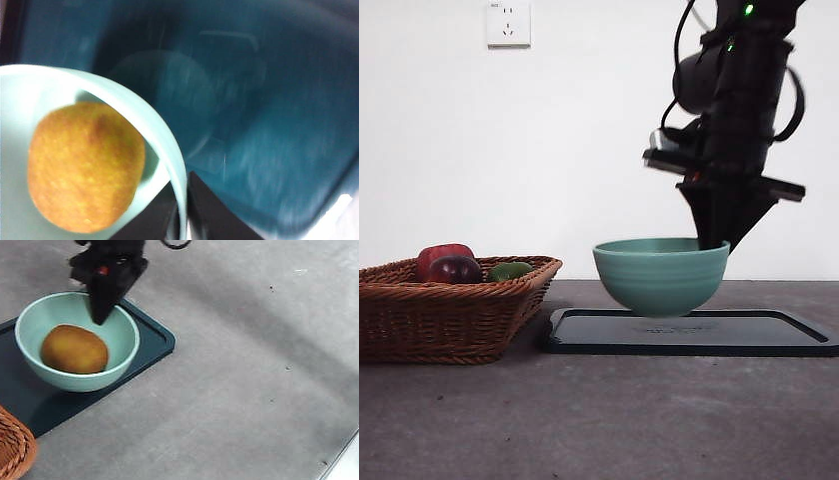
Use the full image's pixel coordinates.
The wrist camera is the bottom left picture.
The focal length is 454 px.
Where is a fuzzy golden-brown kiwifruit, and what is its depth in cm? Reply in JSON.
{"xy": [75, 350], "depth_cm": 50.9}
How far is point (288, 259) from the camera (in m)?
0.857
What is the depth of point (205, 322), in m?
0.676
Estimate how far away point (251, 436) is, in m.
0.550
